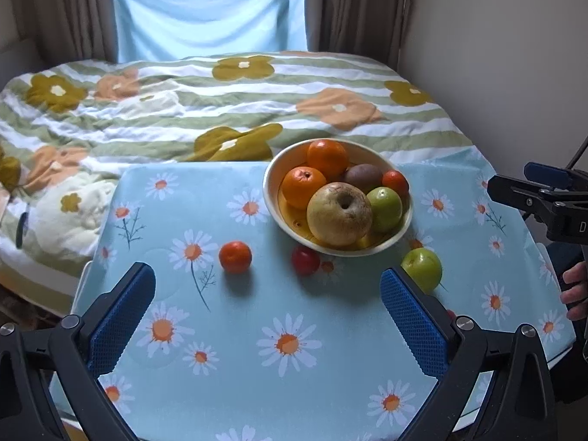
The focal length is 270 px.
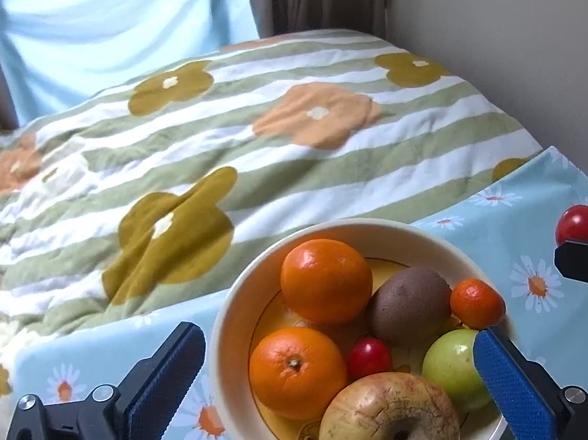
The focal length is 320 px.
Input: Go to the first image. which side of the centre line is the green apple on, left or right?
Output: Right.
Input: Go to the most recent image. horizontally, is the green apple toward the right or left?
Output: Right.
